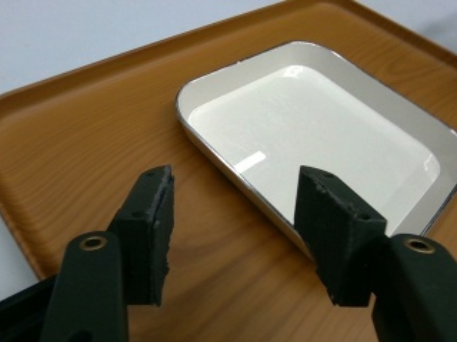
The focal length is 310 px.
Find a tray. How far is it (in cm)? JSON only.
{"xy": [289, 110], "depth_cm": 22.9}
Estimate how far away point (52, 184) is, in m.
0.165
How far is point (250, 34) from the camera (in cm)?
28.6
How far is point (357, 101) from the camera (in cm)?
24.5
